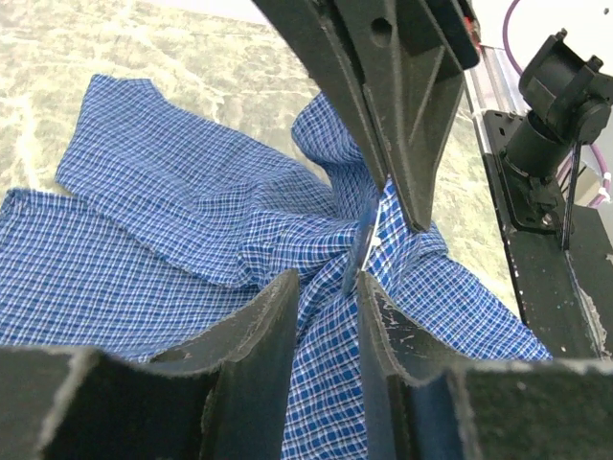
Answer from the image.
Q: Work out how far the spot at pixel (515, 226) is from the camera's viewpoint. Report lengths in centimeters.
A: About 41.7 centimeters.
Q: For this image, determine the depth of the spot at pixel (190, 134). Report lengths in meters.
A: I'd say 0.445 meters.
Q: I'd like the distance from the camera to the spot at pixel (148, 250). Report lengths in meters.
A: Roughly 0.356 meters.
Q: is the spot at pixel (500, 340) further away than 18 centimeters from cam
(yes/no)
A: Yes
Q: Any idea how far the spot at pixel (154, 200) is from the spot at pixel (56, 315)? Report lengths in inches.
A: About 4.6 inches.
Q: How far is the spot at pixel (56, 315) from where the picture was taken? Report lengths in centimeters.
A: I'd estimate 31.6 centimeters.
